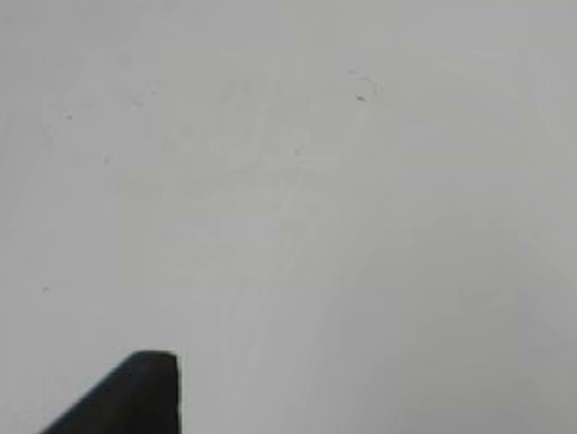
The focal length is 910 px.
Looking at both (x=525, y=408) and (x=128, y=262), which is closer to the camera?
(x=525, y=408)

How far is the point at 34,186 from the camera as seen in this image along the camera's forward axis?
45.2cm

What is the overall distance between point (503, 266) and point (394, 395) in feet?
0.27

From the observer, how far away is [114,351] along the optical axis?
393 millimetres

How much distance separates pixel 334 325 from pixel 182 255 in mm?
79

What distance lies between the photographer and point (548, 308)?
0.39m

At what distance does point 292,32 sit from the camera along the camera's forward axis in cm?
50.9

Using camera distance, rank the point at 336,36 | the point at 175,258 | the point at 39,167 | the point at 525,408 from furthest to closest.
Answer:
the point at 336,36 > the point at 39,167 > the point at 175,258 > the point at 525,408

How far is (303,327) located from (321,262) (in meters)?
0.04

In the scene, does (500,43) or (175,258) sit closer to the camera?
(175,258)

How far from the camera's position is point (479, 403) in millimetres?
364

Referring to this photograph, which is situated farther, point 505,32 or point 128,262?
point 505,32

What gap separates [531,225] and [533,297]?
0.134ft

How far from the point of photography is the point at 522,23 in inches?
19.79

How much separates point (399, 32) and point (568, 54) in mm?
94

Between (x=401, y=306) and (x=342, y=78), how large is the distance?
14.6cm

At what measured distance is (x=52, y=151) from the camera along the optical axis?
18.33 inches

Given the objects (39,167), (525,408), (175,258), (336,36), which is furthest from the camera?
(336,36)

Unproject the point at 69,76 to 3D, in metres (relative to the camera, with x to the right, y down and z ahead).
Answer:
(-0.113, -0.073, 0.497)

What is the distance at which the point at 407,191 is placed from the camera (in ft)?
1.43

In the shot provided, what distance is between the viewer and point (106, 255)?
1.393 ft

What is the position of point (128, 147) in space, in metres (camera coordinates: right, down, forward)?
(-0.078, -0.034, 0.465)

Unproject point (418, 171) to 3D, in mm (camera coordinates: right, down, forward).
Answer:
(63, -22, 442)
